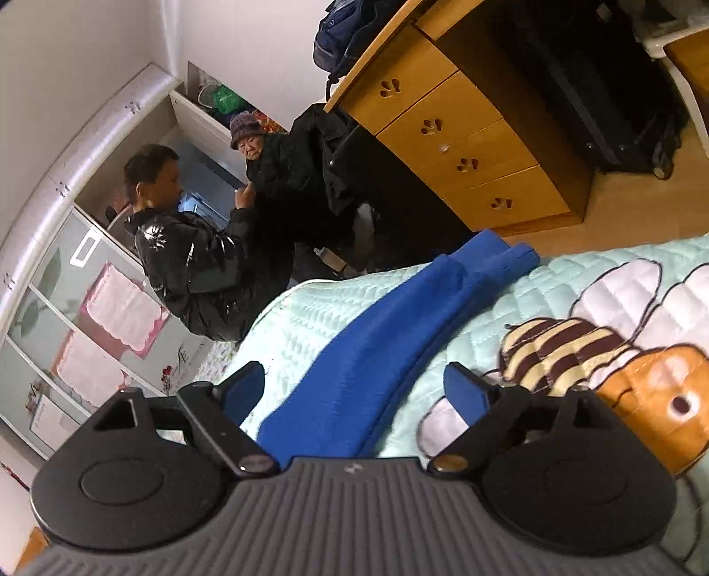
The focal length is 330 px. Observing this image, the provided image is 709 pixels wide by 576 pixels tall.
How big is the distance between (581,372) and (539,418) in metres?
0.04

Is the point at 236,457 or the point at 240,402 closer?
the point at 236,457

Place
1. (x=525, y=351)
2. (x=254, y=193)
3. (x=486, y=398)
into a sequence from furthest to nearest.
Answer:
(x=254, y=193)
(x=525, y=351)
(x=486, y=398)

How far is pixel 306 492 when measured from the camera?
0.05 metres

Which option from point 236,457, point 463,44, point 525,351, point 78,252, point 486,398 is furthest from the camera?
point 78,252

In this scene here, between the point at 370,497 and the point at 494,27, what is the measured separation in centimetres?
93.8

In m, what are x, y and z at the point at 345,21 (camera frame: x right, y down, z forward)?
(-0.024, -0.645, 0.621)

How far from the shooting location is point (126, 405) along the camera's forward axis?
0.07 meters

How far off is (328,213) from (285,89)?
120.6 centimetres

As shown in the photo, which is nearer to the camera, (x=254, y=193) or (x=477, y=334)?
(x=477, y=334)

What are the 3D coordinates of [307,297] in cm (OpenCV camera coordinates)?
(-7.9, 2.1, 54.9)

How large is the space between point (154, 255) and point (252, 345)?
16.41 inches

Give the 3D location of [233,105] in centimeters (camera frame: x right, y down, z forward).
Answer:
(-95.2, -140.0, 219.3)

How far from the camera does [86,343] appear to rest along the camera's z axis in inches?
75.00

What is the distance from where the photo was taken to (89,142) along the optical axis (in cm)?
190.4

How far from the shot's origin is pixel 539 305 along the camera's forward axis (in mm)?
149

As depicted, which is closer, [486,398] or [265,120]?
[486,398]

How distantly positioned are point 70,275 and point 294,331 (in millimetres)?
2528

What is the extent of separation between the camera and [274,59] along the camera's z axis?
1611 mm

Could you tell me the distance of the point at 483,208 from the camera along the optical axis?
3.320 feet

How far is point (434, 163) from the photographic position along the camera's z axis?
0.96 metres

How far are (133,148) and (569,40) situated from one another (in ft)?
10.26

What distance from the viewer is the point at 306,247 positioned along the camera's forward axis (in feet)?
3.53
